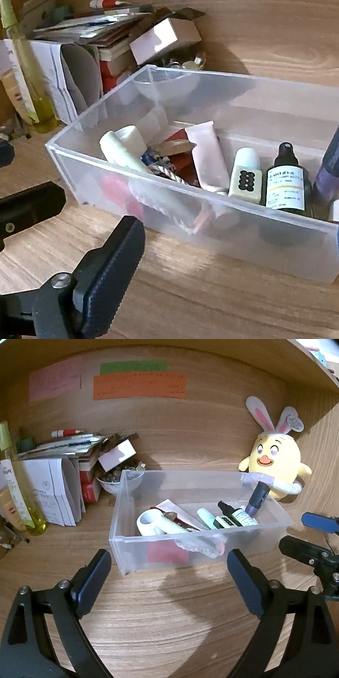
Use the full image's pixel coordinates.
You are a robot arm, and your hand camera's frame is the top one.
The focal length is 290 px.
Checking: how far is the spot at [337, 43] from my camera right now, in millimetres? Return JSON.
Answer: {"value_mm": 300}
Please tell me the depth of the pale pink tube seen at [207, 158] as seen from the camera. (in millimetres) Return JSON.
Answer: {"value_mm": 284}
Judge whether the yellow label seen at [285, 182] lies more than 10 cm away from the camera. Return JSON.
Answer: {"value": true}
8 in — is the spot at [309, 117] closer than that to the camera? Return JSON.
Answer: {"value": false}
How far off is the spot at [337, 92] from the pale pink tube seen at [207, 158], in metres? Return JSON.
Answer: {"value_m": 0.141}
